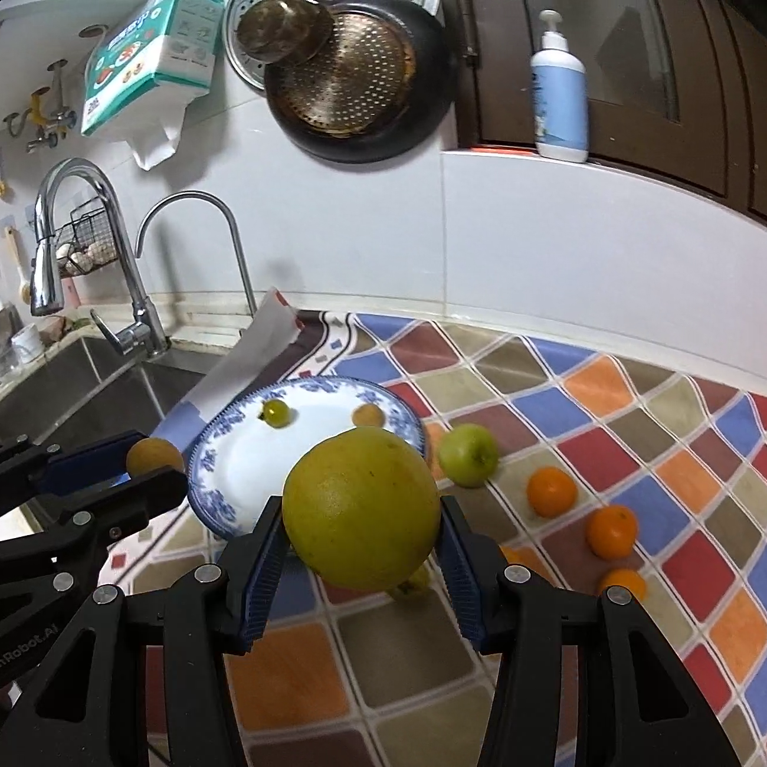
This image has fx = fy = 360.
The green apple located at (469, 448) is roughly 4.7 cm across.
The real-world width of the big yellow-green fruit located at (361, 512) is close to 4.6 cm.
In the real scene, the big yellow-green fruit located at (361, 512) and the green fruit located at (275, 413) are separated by 26.9 cm, point to point.
